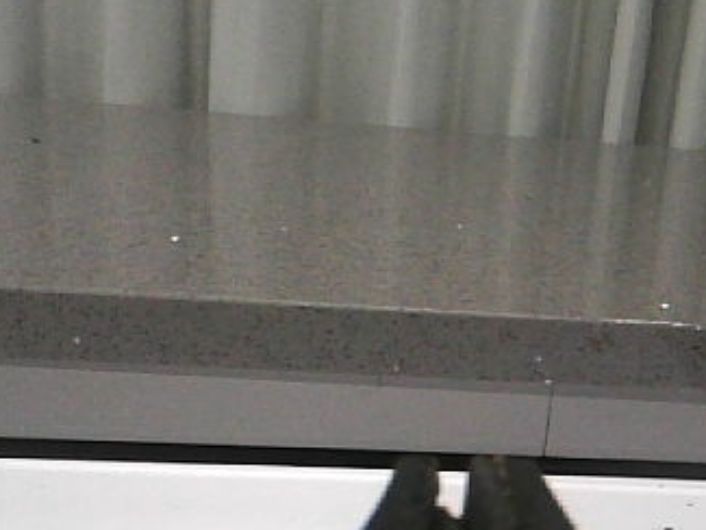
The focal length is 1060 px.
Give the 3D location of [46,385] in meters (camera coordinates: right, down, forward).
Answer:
(-0.163, 0.065, 0.597)

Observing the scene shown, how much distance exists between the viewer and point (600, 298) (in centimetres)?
60.8

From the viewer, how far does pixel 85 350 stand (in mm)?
588

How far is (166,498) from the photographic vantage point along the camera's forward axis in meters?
0.562

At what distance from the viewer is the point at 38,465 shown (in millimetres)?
593

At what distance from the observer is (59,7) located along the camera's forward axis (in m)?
1.169

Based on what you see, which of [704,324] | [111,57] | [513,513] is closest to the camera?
[513,513]

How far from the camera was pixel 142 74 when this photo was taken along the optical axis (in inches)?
46.25

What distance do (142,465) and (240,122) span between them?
0.588 m

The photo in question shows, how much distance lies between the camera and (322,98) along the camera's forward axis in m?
1.219

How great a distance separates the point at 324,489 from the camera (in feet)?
1.894

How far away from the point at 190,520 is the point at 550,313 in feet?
0.711

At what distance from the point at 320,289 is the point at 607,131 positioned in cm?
68.5

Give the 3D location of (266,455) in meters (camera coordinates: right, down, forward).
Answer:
(-0.049, 0.107, 0.610)

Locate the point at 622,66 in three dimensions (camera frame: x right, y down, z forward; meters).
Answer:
(0.298, -0.221, 1.163)

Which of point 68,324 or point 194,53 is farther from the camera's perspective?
point 194,53

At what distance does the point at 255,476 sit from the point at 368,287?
0.121m

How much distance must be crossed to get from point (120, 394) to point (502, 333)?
0.210m

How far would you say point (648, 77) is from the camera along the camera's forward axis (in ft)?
3.930

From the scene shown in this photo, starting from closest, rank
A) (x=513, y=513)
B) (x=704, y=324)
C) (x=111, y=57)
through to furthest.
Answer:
1. (x=513, y=513)
2. (x=704, y=324)
3. (x=111, y=57)

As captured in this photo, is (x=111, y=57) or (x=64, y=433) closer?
(x=64, y=433)

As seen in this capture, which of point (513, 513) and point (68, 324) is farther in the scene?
point (68, 324)

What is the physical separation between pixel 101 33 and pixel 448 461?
2.391ft
